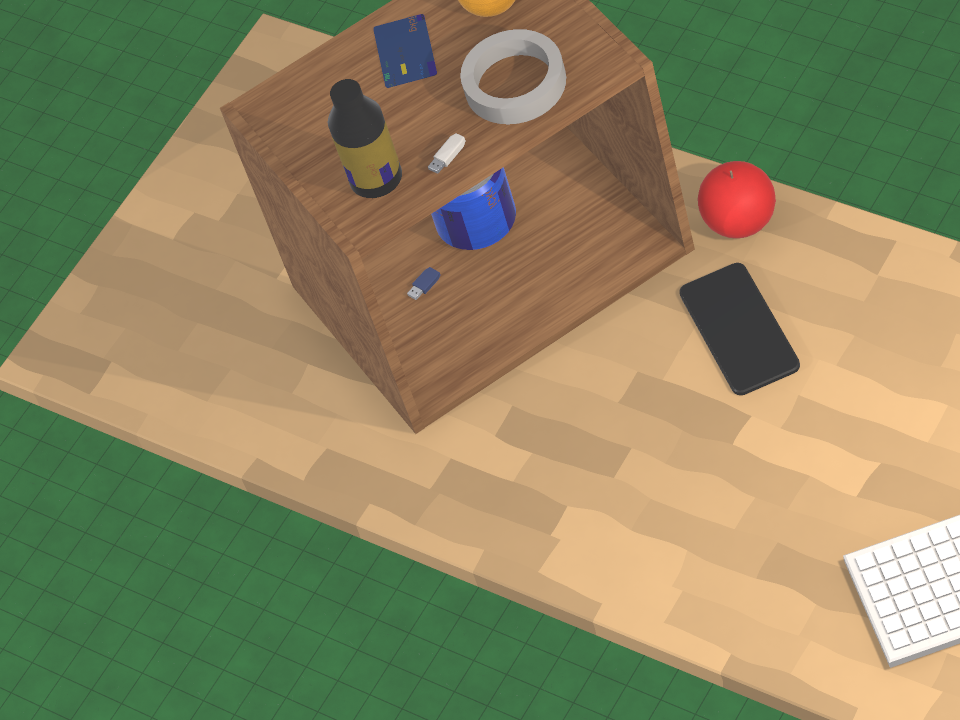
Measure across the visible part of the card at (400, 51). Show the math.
True size ≈ 5.3 cm
Opposite edges: (379, 56), (430, 45)
Size in pixels = √((430 − 379)² + (56 − 45)²) = 52 px
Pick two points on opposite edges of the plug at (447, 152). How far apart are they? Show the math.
True size ≈ 4.6 cm
Opposite edges: (432, 170), (461, 136)
Size in pixels = √((461 − 432)² + (170 − 136)²) = 45 px
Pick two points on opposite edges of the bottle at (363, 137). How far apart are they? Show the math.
True size ≈ 5.2 cm
Opposite edges: (336, 147), (387, 129)
Size in pixels = √((387 − 336)² + (147 − 129)²) = 54 px
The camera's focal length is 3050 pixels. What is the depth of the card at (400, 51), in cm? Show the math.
Distance from the camera = focal length × true size / size in pixels = 3050 × 5.3 / 52 = 310.9 cm
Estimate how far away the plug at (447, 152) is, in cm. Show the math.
Distance from the camera = focal length × true size / size in pixels = 3050 × 4.6 / 45 = 311.8 cm
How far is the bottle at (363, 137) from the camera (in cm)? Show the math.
Distance from the camera = focal length × true size / size in pixels = 3050 × 5.2 / 54 = 293.7 cm
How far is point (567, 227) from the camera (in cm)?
330.2
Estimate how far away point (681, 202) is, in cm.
319.7
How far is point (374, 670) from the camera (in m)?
4.08
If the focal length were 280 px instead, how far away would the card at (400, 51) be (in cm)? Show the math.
Distance from the camera = focal length × true size / size in pixels = 280 × 5.3 / 52 = 28.5 cm
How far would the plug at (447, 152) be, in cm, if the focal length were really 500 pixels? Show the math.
Distance from the camera = focal length × true size / size in pixels = 500 × 4.6 / 45 = 51.1 cm
